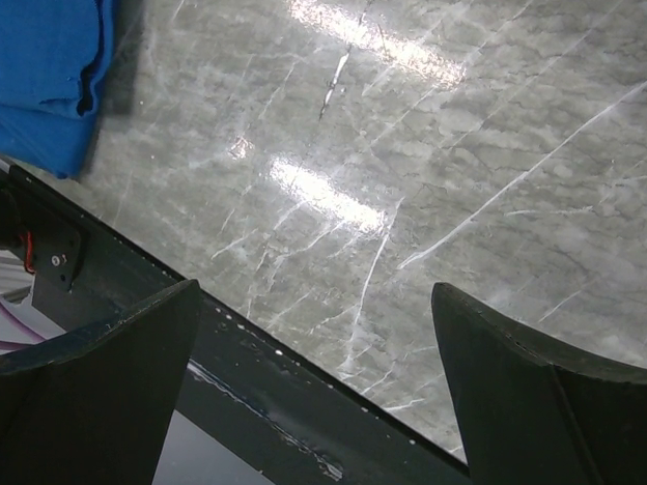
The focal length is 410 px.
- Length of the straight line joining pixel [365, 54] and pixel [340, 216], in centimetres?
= 10.8
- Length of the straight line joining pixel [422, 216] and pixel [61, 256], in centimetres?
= 34.1
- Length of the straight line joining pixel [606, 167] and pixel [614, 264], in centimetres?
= 5.7
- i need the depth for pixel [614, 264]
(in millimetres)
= 234
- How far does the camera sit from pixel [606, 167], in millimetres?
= 226
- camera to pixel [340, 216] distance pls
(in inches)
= 11.4
